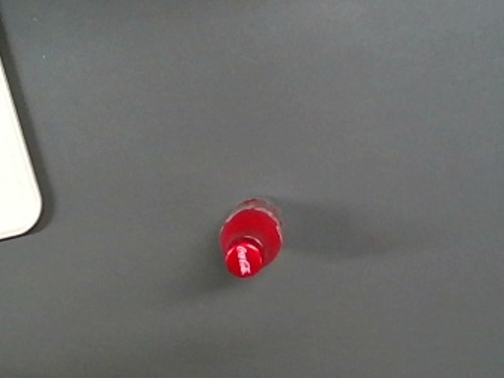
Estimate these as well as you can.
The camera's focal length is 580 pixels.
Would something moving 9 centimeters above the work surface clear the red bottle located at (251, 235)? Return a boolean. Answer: false
